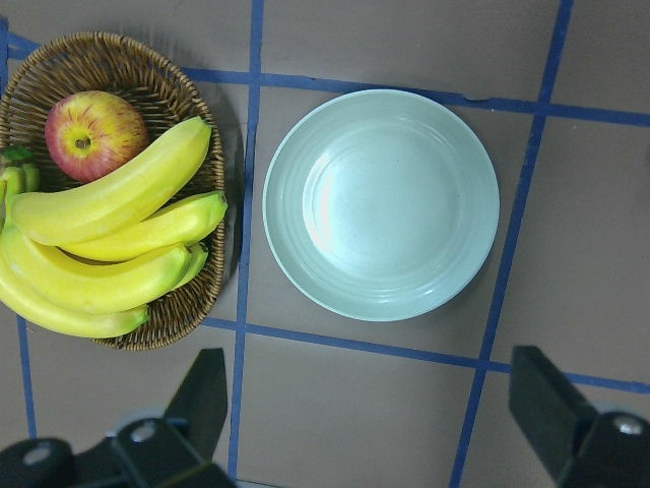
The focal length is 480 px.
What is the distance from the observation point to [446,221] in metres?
0.409

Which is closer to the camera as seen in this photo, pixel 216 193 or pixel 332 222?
pixel 216 193

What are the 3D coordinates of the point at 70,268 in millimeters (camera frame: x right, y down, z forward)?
(-216, 22, 391)

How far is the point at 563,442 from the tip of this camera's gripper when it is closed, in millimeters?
65

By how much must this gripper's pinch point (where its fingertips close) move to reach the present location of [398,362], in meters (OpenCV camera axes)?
(0.052, 0.078, 0.303)

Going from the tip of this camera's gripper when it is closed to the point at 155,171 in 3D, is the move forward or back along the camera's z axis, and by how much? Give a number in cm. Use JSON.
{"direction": "forward", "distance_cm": 19.8}

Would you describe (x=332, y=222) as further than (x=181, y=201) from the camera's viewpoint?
Yes

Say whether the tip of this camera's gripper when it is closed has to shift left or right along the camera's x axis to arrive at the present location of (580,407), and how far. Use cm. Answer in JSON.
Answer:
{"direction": "right", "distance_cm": 4.5}

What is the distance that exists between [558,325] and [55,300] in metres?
0.438

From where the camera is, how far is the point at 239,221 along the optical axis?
1.447 ft

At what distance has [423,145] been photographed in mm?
392

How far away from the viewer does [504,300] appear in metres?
0.432

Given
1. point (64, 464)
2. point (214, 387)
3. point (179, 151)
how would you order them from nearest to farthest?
point (64, 464), point (214, 387), point (179, 151)

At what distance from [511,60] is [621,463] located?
0.354 metres

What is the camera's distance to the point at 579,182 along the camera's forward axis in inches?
15.54

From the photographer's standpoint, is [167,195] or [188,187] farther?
[188,187]

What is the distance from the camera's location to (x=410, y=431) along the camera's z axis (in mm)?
483

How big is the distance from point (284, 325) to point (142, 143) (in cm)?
21.0

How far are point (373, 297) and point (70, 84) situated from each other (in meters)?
0.321

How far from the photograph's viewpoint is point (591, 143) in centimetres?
38.5

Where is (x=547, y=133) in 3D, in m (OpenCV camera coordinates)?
(0.175, -0.088, 0.387)

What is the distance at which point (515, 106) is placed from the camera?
38.4 centimetres

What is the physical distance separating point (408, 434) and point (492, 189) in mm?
264

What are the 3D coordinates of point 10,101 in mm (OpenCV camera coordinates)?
(-274, -120, 401)

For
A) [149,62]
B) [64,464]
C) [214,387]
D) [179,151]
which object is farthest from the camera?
[149,62]

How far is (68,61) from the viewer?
0.392 meters

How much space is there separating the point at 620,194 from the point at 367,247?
8.46 inches
